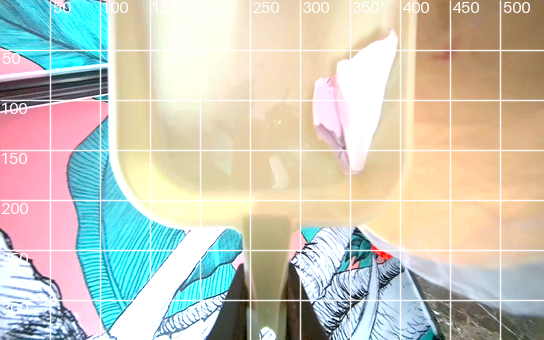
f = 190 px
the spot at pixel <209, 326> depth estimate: 315 mm
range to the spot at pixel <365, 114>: 94 mm
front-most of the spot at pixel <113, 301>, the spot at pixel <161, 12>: The spot at pixel <161, 12>
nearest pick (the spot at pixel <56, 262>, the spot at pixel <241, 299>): The spot at pixel <241, 299>
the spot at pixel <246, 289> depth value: 79 mm
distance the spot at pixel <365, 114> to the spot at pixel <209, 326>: 379 mm
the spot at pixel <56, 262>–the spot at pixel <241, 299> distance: 386 mm
